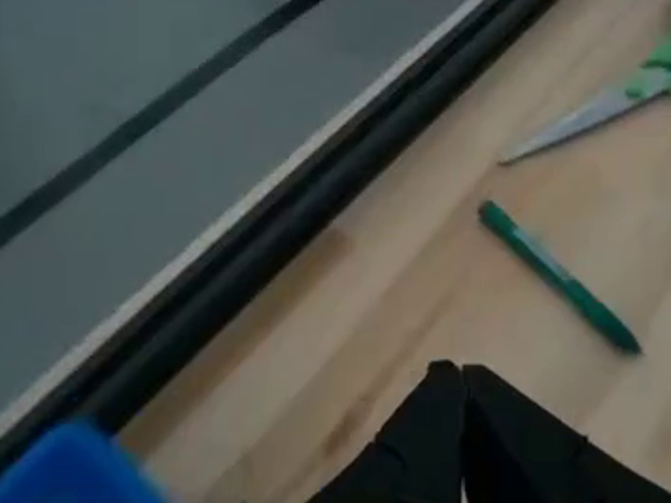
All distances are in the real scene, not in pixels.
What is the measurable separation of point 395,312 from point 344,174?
6.5cm

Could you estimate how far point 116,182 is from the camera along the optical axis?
147.0 cm

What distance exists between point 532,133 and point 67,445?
0.227 meters

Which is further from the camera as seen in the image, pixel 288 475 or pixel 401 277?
pixel 401 277

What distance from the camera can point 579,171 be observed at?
0.268 metres

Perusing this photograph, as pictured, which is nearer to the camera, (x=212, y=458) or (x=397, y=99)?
(x=212, y=458)

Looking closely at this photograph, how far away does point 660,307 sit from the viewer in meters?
0.226

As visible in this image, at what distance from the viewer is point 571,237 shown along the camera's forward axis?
0.818 ft

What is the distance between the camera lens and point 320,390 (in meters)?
0.227

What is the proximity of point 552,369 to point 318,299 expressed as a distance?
96 millimetres

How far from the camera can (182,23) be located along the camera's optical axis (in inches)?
69.72

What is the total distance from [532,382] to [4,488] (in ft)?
0.545

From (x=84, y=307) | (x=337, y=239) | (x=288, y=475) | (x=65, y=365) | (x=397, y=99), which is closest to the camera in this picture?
(x=288, y=475)

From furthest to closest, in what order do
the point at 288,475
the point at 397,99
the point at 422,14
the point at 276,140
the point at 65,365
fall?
the point at 422,14 → the point at 276,140 → the point at 397,99 → the point at 65,365 → the point at 288,475

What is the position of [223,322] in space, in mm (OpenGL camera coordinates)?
(-43, -28, -245)

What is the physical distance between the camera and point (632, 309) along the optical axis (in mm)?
227

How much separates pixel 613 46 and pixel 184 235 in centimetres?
114.9

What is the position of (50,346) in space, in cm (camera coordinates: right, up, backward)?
(-54.7, -18.7, -124.7)

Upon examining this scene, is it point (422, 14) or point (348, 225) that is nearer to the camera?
point (348, 225)

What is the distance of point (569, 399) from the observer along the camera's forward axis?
0.211m

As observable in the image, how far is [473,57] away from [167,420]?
0.215 metres

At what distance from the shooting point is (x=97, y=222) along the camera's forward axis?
1.411m

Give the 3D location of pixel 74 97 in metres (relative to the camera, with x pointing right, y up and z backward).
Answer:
(-0.644, 0.382, -1.648)
